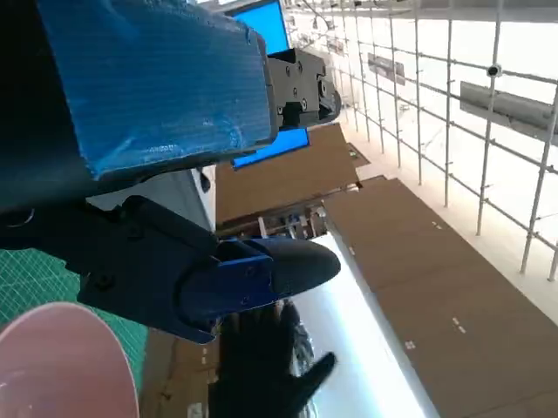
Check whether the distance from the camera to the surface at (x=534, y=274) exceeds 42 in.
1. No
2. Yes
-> 2
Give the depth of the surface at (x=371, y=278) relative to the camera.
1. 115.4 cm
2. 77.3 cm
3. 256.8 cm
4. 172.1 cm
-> 3
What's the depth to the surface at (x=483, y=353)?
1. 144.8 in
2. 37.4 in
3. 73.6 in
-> 3
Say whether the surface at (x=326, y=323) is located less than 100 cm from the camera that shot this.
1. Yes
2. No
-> 2
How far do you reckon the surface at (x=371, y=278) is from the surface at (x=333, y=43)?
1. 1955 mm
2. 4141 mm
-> 2
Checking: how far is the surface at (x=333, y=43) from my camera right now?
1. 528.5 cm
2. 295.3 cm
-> 1
